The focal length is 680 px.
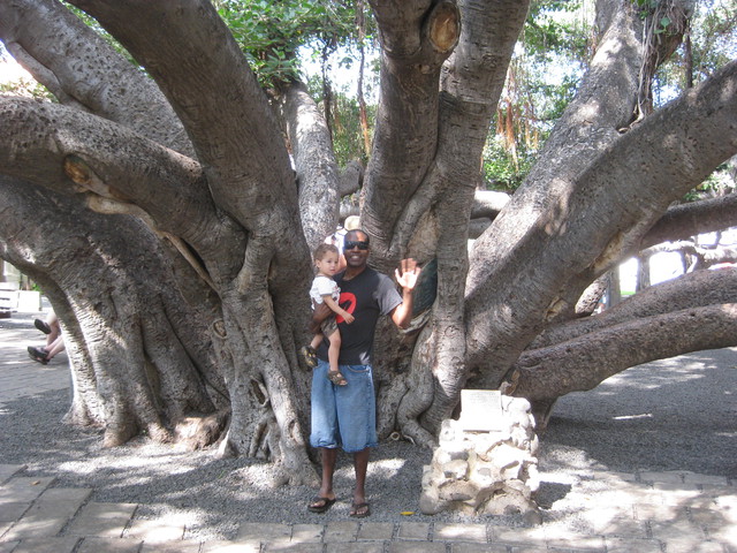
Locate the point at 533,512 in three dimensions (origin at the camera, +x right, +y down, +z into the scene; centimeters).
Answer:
(92, 131, 378)

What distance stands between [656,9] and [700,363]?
6488mm

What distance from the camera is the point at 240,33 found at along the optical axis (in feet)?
22.5

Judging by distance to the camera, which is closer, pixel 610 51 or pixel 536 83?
pixel 610 51

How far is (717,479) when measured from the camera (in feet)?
14.4

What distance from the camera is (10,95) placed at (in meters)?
3.45

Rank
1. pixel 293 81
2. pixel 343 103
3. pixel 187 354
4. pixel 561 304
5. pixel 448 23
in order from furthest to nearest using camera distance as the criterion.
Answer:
pixel 343 103, pixel 293 81, pixel 187 354, pixel 561 304, pixel 448 23

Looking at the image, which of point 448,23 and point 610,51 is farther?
point 610,51

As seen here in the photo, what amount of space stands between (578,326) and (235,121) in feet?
11.7

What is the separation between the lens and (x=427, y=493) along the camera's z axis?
3.93 metres

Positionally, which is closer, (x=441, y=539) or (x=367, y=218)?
(x=441, y=539)

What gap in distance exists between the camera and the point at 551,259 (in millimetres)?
4289

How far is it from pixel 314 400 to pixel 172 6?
7.57 feet

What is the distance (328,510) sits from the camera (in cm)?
396

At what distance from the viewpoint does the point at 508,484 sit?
12.7ft

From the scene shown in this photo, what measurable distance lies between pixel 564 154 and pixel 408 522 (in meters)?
3.44

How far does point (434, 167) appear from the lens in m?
4.49

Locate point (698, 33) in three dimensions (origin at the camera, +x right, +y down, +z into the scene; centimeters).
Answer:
(484, -355, 996)

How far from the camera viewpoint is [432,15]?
134 inches

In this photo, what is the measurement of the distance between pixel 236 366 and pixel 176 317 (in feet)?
3.30

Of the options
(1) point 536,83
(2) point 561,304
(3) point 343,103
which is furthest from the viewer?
(1) point 536,83

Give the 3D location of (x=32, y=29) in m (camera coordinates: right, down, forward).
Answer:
(-2.36, -1.74, 4.78)

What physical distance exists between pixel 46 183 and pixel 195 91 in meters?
1.06
